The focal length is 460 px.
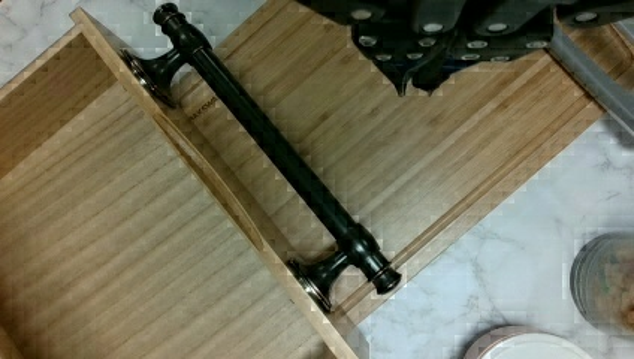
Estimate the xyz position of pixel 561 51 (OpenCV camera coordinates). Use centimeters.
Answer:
(21.7, -11.3, 42.4)

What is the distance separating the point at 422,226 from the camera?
432mm

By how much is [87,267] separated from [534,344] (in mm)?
418

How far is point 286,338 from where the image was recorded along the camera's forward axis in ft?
1.428

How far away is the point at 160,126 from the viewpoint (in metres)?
0.370

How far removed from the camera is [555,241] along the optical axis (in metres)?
0.424

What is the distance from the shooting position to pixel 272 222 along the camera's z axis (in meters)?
0.440

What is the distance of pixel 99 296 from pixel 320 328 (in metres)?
0.243

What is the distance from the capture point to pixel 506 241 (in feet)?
1.405

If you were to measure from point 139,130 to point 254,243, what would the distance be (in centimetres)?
19.6

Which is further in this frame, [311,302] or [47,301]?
[47,301]

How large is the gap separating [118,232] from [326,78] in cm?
25.4

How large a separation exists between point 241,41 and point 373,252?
255 mm

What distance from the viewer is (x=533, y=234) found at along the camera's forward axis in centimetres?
42.7

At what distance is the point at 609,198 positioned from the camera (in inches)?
16.67

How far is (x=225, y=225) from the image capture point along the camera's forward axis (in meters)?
0.449

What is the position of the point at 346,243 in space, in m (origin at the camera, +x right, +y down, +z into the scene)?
(0.018, 0.055, 0.373)

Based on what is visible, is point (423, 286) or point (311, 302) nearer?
point (311, 302)

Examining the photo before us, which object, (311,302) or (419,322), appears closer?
(311,302)

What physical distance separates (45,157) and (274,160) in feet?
0.816

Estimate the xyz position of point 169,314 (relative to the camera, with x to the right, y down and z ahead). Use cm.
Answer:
(-14.9, 13.5, 44.6)
